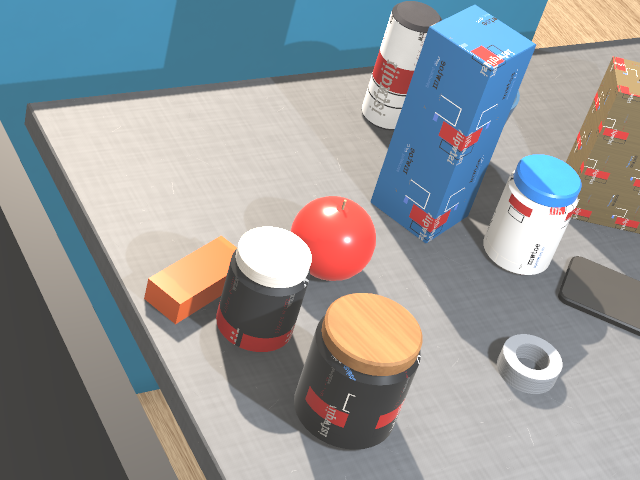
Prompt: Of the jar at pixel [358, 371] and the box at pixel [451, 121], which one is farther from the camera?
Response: The box.

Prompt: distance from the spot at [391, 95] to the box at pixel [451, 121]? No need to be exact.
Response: 0.2 m.

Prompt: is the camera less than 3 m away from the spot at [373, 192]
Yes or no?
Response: Yes.

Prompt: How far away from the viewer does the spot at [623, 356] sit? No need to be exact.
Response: 1.3 m.

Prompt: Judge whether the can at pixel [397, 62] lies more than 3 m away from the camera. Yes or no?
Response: No.

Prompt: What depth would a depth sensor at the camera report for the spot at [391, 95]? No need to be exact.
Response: 1.5 m.

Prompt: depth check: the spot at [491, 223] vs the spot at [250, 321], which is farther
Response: The spot at [491, 223].

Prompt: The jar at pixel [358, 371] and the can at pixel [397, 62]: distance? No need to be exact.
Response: 0.4 m.

